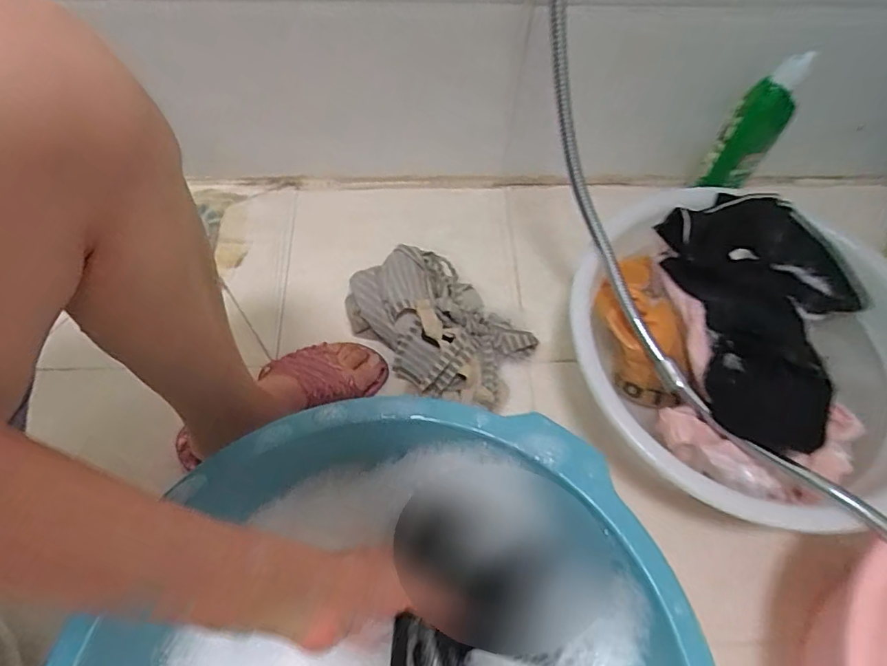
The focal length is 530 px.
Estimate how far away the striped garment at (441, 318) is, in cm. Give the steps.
Edges: (354, 274), (504, 404)
True size ≈ 23.1 cm
Size in the image = √((504 - 354)² + (404 - 274)²) = 198 px
Distance = focal length · true size / size in the image = 530 · 23.1 / 198 = 61.8 cm
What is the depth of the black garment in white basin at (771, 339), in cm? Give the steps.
Edges: (769, 194), (771, 451)
True size ≈ 25.2 cm
Size in the image = √((771 - 769)² + (451 - 194)²) = 257 px
Distance = focal length · true size / size in the image = 530 · 25.2 / 257 = 52.0 cm
